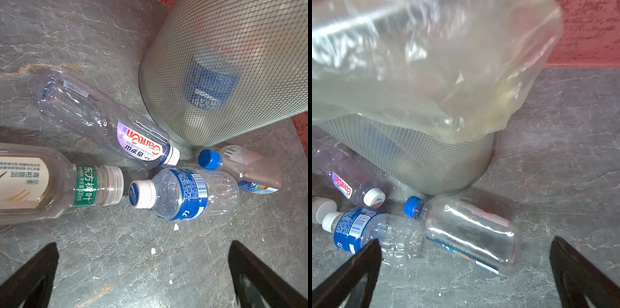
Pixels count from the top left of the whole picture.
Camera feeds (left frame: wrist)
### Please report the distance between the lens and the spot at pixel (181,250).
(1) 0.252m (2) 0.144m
1

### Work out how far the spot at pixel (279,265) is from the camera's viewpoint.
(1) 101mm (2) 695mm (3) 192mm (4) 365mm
4

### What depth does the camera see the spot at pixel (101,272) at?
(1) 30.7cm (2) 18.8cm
2

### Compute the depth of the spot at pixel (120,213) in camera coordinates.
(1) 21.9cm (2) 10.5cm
1

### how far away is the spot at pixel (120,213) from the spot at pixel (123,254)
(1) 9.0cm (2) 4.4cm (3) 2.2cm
2

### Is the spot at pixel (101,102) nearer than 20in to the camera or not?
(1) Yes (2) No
1

